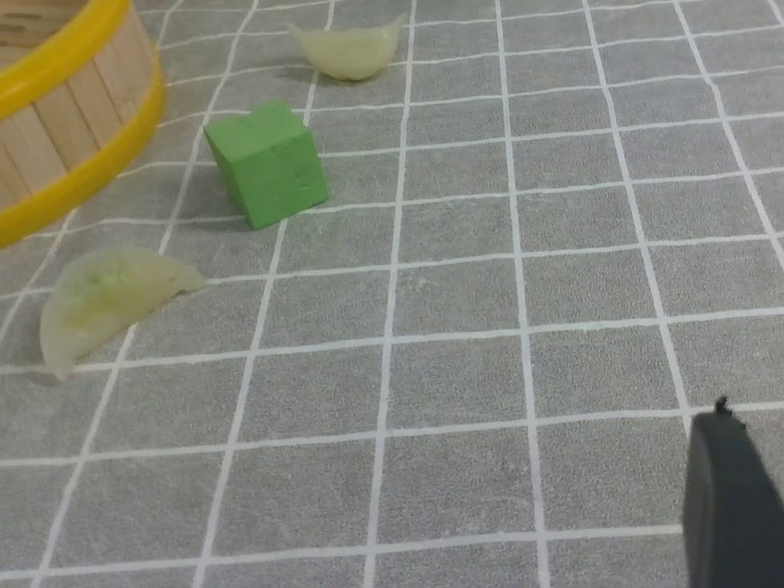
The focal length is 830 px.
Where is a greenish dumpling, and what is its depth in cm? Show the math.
Location: (101, 297)
Edges: (40, 338), (166, 255)
Span in the image = √((166 - 40)² + (338 - 255)²) = 151 px
Physical span ≈ 5.3 cm
Distance from the camera = focal length · physical span / span in the image = 830 · 5.3 / 151 = 29.1 cm
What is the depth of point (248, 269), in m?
0.340
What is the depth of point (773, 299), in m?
0.301
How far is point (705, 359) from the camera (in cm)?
28.3
